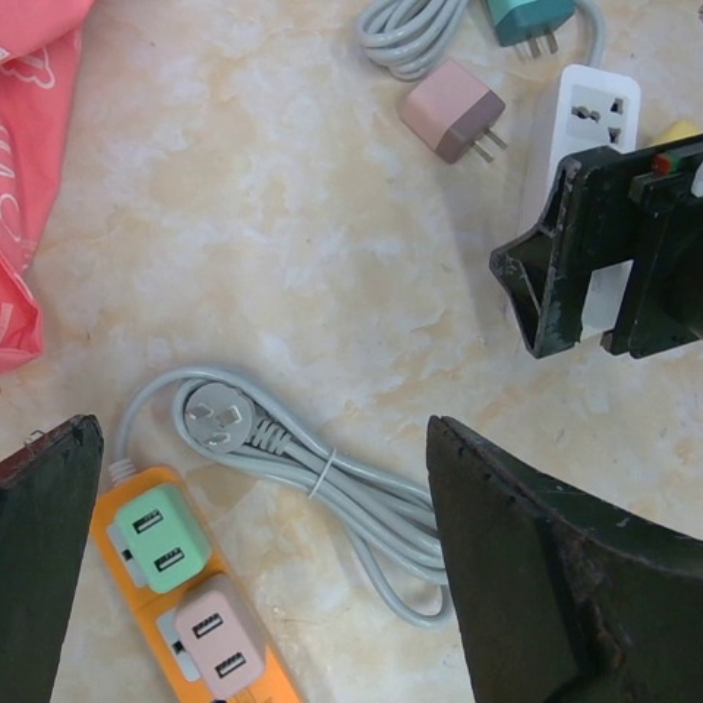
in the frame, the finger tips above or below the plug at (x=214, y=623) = above
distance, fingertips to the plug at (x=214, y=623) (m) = 0.143
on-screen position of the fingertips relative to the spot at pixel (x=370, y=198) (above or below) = below
